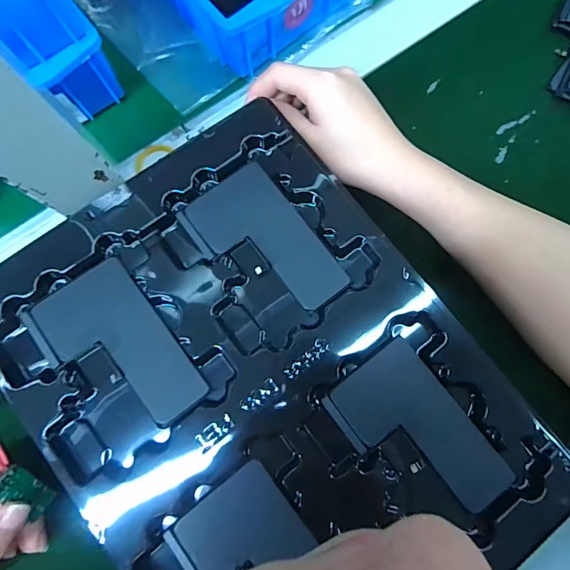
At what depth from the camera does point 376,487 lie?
22.5cm

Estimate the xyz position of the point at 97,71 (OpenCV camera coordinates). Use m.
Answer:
(-0.126, -0.145, 0.294)

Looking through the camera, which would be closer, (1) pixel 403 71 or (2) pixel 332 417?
(2) pixel 332 417

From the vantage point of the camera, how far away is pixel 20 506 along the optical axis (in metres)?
0.24

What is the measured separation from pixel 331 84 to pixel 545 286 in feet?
0.58

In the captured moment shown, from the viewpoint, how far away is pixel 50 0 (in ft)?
0.79

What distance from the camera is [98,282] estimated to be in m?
0.25

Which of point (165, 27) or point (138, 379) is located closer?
point (138, 379)

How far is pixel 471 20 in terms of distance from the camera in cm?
32.9

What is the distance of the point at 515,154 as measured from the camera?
310 millimetres

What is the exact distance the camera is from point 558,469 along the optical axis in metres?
0.21

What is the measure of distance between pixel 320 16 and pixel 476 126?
0.499 feet

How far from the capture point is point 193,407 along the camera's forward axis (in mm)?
235

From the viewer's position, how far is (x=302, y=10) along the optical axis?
31.1 cm

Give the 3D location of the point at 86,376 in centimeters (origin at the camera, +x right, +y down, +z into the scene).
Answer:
(-10.5, 4.9, 23.8)

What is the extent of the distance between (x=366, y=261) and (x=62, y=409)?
0.596 ft

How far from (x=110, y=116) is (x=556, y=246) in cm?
32.8

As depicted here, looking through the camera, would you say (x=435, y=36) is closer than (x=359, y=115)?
No

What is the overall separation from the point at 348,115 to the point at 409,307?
0.407 feet

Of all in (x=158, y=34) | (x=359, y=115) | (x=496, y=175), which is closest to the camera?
(x=359, y=115)

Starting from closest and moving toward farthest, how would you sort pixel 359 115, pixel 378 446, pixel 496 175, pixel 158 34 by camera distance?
pixel 378 446 → pixel 359 115 → pixel 496 175 → pixel 158 34

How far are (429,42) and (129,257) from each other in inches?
11.23

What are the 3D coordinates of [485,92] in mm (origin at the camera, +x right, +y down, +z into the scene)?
(159, -153, 319)
